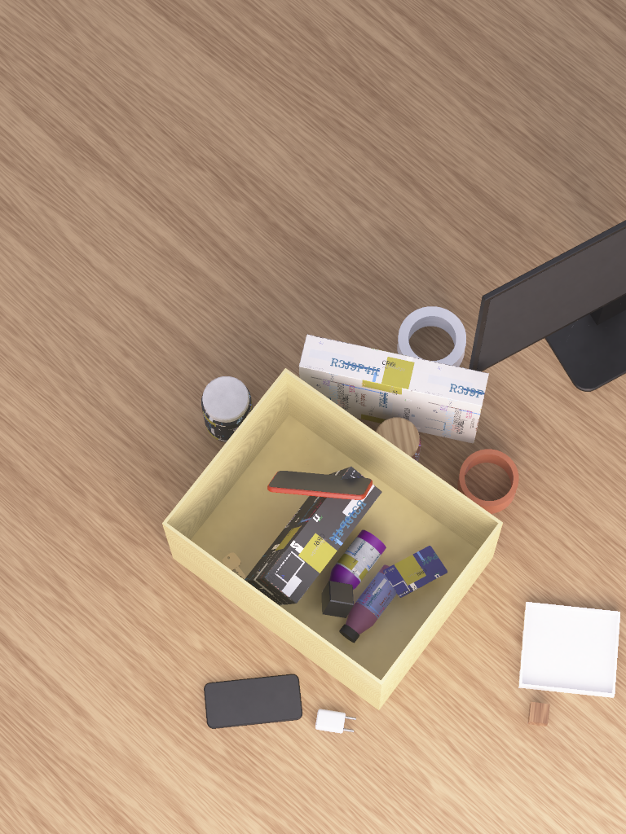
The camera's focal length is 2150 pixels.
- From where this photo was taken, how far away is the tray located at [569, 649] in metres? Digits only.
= 3.32
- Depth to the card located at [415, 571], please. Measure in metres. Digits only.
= 3.31
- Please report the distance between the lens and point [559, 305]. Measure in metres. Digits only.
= 3.20
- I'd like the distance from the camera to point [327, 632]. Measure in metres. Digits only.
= 3.33
